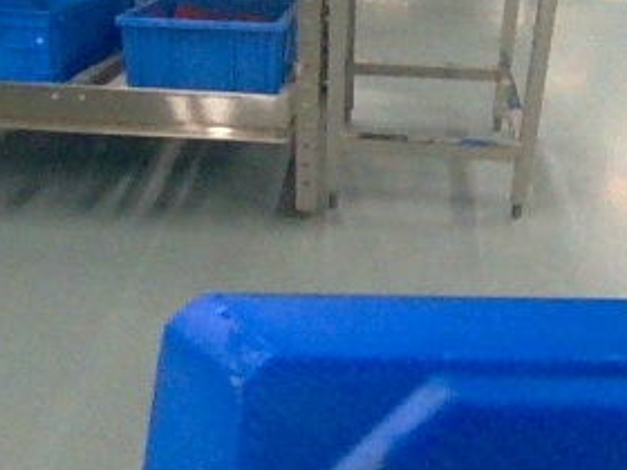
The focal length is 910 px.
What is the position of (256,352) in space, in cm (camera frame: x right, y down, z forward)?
(-0.4, 0.9, 7.1)

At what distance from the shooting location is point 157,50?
1983 millimetres

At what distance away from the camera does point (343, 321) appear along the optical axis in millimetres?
74

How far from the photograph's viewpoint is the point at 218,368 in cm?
7.1

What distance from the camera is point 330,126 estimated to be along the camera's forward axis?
2211 millimetres

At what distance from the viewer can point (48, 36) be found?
2.025 meters

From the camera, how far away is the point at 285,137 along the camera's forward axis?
201.7cm

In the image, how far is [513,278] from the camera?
2.024 m

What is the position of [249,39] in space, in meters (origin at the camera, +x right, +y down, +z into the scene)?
(-0.132, -0.414, 1.954)

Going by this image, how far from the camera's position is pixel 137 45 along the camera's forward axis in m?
1.986

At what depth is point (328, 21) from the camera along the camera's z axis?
87.05 inches
